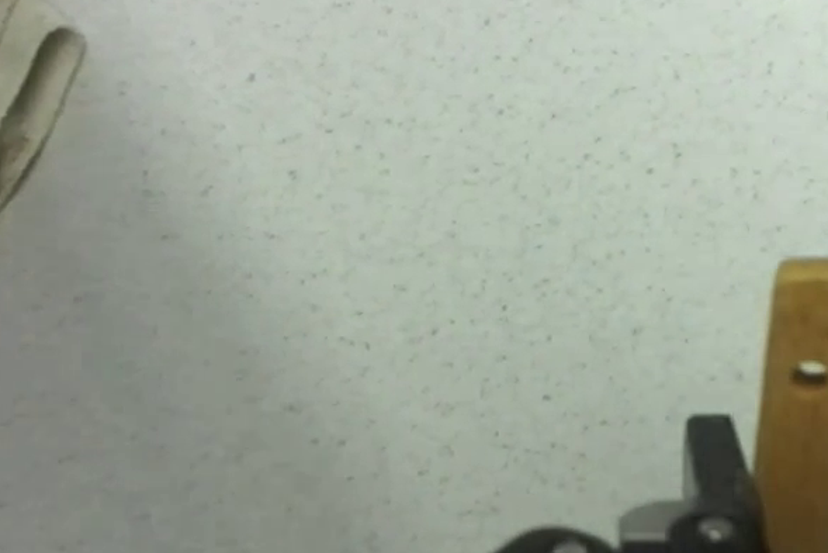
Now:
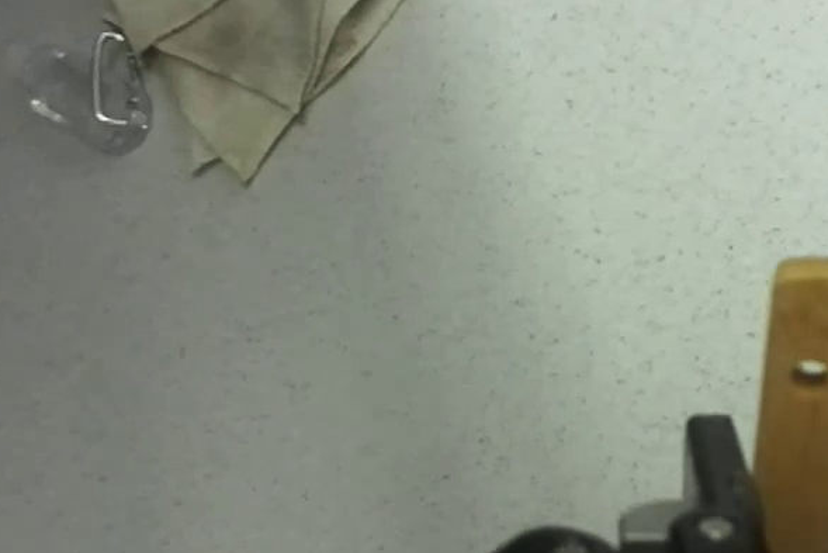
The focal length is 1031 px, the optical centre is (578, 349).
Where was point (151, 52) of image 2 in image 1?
out of view
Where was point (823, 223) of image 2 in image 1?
[592, 264]
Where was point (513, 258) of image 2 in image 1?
[274, 359]
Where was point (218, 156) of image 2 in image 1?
out of view
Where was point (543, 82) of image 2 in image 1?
[257, 154]
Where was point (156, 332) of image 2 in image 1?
out of view
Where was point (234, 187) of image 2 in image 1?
out of view
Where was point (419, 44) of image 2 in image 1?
[104, 131]
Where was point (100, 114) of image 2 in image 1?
out of view
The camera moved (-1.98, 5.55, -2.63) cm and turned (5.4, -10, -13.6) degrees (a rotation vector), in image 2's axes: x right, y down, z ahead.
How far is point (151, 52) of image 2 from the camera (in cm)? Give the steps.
Match in image 1: out of view, so can't triangulate
Estimated depth ≈ 50.4 cm
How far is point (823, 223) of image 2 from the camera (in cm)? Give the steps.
Match in image 1: (592, 264)
Lens distortion: small
With the camera's turn undone = (592, 264) rotated by (-5.4, 10, 13.6) degrees = (781, 387)
Parallax in y = 387 - 223 = 164 px
Pixels from centre = 387 - 349 = 38 px
Depth = (focal length × move down - pixels from centre × move ahead) / parallax = (1031 × 5.55 - 38 × (-2.63)) / 164 = (5722.05 - (-99.94)) / 164 = 5821.99 / 164 = 35.5 cm
